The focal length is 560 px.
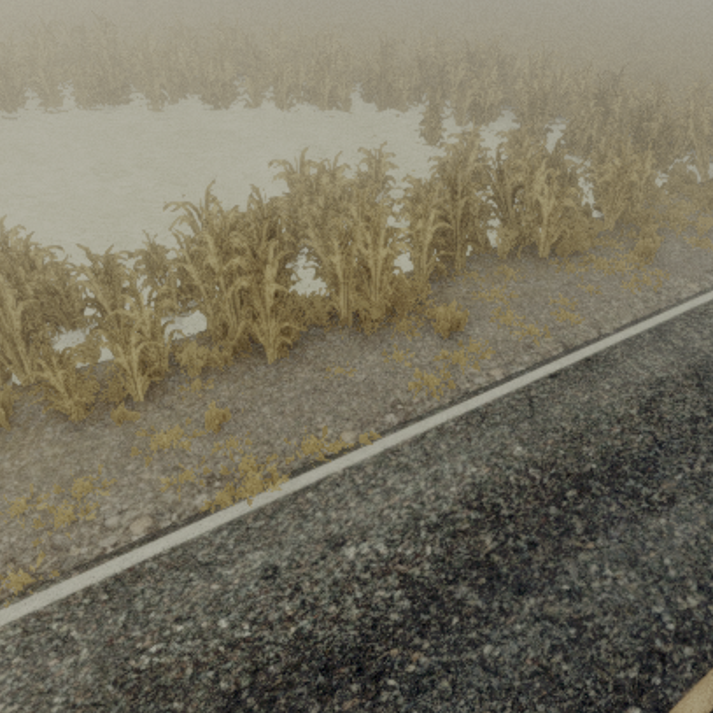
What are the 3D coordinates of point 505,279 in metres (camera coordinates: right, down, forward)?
(2.67, -1.39, 9.64)

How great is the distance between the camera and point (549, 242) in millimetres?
10072

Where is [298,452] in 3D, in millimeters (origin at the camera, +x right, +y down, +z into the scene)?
(-626, 1077, 6778)

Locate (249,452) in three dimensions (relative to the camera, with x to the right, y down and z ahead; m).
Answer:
(-1.20, 1.08, 6.91)

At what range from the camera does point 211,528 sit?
19.7 ft

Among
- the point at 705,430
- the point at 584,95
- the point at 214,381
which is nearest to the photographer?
the point at 705,430

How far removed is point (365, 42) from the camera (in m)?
24.1

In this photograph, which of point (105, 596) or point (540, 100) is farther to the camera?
point (540, 100)

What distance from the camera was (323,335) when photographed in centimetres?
856

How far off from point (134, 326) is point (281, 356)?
1976mm

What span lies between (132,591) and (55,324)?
4.93 m

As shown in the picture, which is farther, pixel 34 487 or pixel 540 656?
pixel 34 487

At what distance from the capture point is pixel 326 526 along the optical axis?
19.4ft

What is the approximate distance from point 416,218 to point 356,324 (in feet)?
6.90

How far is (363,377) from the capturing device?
785 centimetres

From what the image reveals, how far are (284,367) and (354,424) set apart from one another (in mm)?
1485

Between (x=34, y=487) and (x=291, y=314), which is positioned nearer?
(x=34, y=487)

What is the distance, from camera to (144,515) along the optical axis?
6308 millimetres

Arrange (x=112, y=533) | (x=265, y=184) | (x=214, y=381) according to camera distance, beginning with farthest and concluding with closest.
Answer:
(x=265, y=184) → (x=214, y=381) → (x=112, y=533)

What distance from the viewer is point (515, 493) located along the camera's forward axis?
20.0 ft

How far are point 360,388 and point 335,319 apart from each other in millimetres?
1584

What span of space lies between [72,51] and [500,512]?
22274 mm

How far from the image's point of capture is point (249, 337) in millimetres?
8561
